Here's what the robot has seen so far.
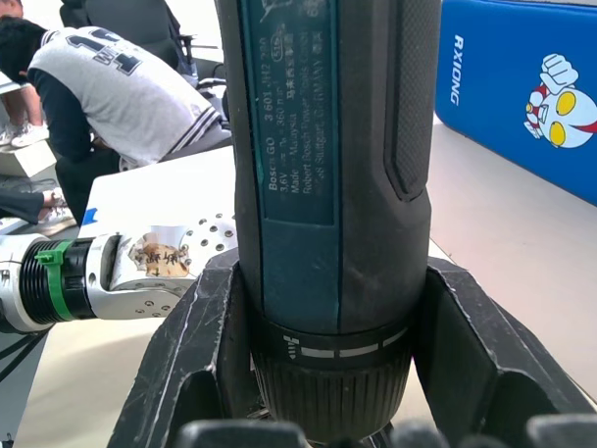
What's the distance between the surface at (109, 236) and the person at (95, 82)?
My estimate is 115.0 centimeters.
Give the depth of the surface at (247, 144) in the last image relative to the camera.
6.2 centimeters.
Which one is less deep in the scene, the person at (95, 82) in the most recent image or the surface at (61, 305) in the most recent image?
The surface at (61, 305) in the most recent image sits closer.
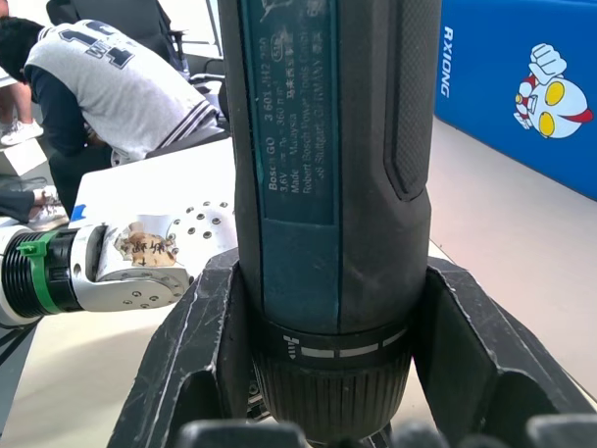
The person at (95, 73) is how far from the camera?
About 120.1 centimeters from the camera.
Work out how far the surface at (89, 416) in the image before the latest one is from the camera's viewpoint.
30.6 centimeters.
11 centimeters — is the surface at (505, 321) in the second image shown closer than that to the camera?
Yes
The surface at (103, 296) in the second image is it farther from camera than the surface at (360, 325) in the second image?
Yes
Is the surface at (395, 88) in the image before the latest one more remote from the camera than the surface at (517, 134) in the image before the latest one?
No
